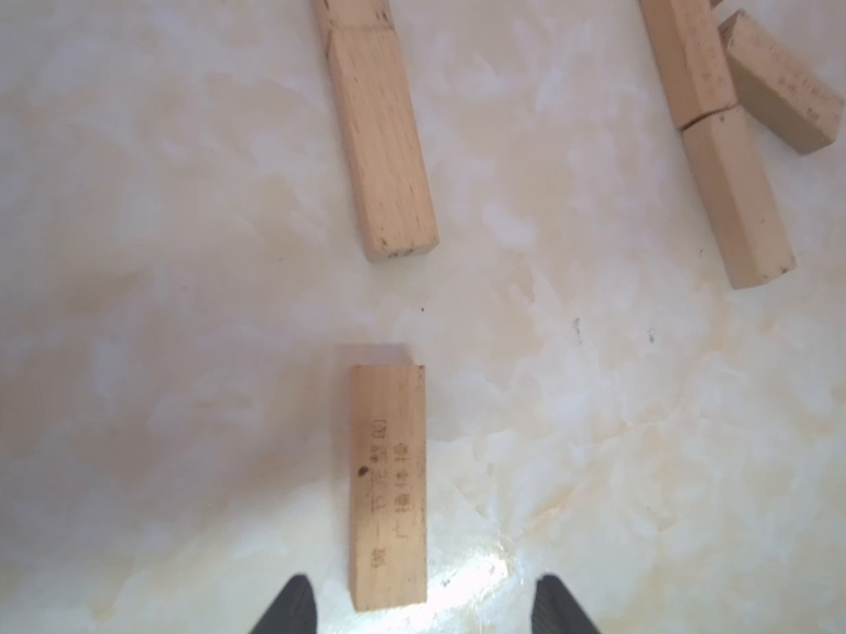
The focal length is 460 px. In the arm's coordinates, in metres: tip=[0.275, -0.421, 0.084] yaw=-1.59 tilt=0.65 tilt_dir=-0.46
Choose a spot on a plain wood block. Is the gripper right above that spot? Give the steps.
Plain wood block: pixel (791, 100)
Where the gripper would land: (368, 521)
Offset right in the picture ~ 0.204 m
Offset up in the picture ~ 0.171 m
Picture right, in the arm's axes = (cos(yaw), sin(yaw)) = (cos(-1.59), sin(-1.59)) = (-0.019, -1.000)
Picture up, in the arm's axes = (-sin(yaw), cos(yaw)) = (1.000, -0.019)
Move = offset right * picture right + offset up * picture up = 0.204 * (-0.019, -1.000) + 0.171 * (1.000, -0.019) = (0.167, -0.207) m
New position = tip + move = (0.275, -0.421) + (0.167, -0.207) = (0.442, -0.628) m
Length of the move = sqrt(0.167**2 + (-0.207)**2) = 0.266 m
Lined up (within 0.02 m)? 0.266 >= 0.02, so no
